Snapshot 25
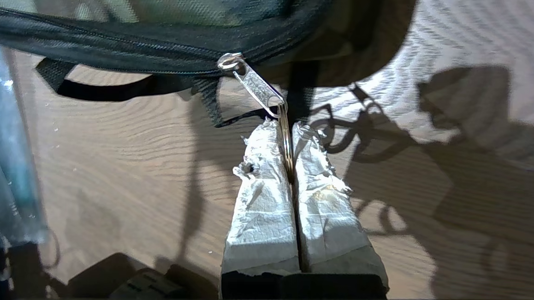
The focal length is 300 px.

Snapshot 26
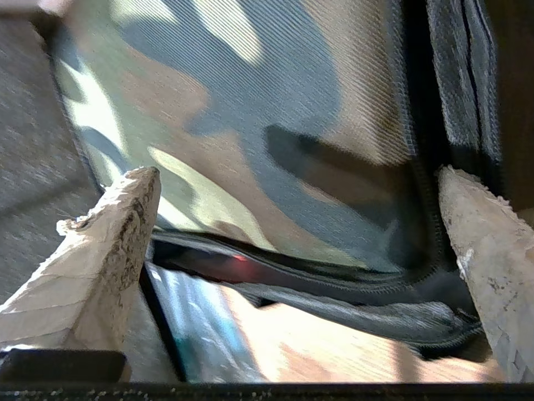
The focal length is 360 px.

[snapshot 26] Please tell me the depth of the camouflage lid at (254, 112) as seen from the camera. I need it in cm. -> Around 15.3 cm.
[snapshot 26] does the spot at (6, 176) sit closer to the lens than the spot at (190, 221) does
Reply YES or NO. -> NO.
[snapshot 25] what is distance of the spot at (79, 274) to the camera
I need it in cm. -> Around 52.1 cm.
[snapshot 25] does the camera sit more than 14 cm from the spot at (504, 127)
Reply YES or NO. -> YES.
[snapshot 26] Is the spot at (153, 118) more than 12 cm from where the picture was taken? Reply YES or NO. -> YES.
